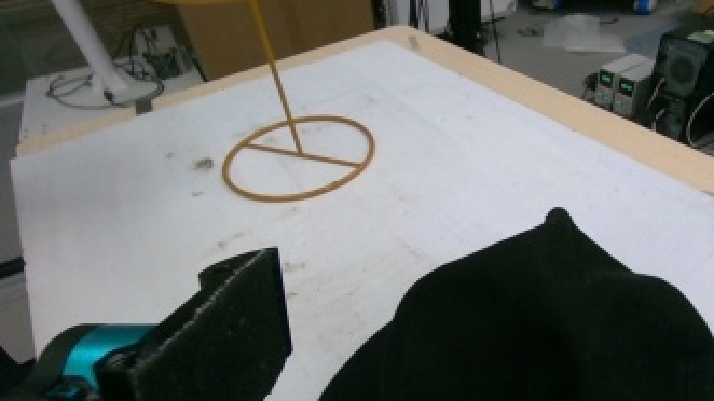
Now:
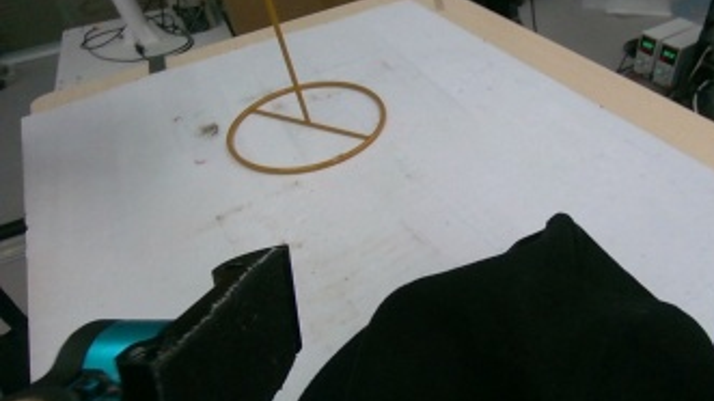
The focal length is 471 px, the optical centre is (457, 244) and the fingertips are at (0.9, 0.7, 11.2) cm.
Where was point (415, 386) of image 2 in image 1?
[449, 353]
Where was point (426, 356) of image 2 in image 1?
[456, 327]
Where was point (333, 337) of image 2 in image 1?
[344, 346]
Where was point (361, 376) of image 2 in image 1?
[395, 353]
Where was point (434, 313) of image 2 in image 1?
[460, 291]
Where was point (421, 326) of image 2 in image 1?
[448, 304]
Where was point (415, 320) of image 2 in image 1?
[441, 300]
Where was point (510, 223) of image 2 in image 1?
[499, 235]
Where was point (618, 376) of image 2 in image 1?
[621, 327]
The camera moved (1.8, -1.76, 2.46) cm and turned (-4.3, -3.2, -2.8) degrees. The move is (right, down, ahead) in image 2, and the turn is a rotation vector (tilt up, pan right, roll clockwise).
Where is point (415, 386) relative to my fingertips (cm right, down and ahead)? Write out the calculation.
In image 1: (449, 353)
Lens distortion: small
With the camera's turn undone = (449, 353) rotated by (4.3, 3.2, 2.8) degrees = (471, 316)
Parallax in y = 316 - 386 = -70 px
Pixels from centre = 316 - 244 = 72 px
Depth = (focal length * move down - pixels from centre * move ahead) / parallax = (471 * (-1.76) - 72 * 2.46) / (-70) = (-828.96 - 177.12) / (-70) = -1006.08 / (-70) = 14.4 cm
Right of the camera = (x - centre x) * depth / focal length = (415 - 457) * 14.4 / 471 = -1.3 cm
Down from the camera = (y - centre y) * depth / focal length = (386 - 244) * 14.4 / 471 = 4.3 cm
Offset = (right, down, depth) - fingertips = (-1.3, 4.3, 14.4) - (0.9, 0.7, 11.2) = (-2.2, 3.6, 3.2) cm
Between the fingers? no
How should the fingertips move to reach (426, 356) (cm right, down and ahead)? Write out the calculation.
In image 1: (456, 327)
Lens distortion: small
With the camera's turn undone = (456, 327) rotated by (4.3, 3.2, 2.8) degrees = (479, 292)
Parallax in y = 292 - 356 = -64 px
Pixels from centre = 292 - 244 = 48 px
Depth = (focal length * move down - pixels from centre * move ahead) / parallax = (471 * (-1.76) - 48 * 2.46) / (-64) = (-828.96 - 118.08) / (-64) = -947.04 / (-64) = 14.8 cm
Right of the camera = (x - centre x) * depth / focal length = (426 - 457) * 14.8 / 471 = -1.0 cm
Down from the camera = (y - centre y) * depth / focal length = (356 - 244) * 14.8 / 471 = 3.5 cm
Offset = (right, down, depth) - fingertips = (-1.0, 3.5, 14.8) - (0.9, 0.7, 11.2) = (-1.9, 2.8, 3.6) cm
Between the fingers? no
